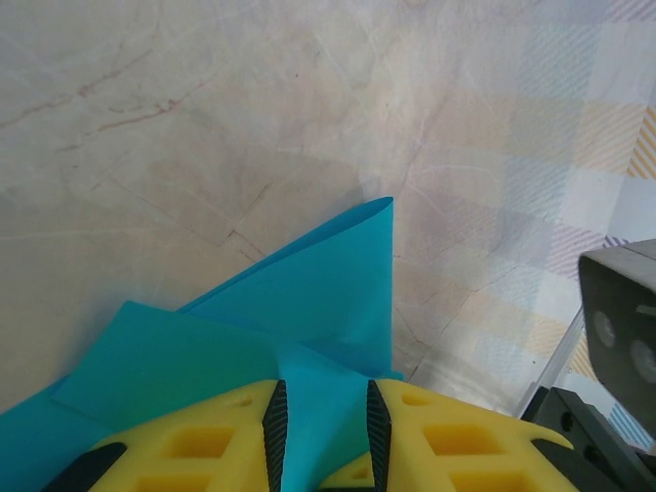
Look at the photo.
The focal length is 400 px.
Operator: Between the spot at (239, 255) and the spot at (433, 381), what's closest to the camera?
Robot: spot at (239, 255)
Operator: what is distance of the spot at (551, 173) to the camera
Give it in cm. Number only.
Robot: 22.0
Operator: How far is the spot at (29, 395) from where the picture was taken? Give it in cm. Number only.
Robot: 5.4
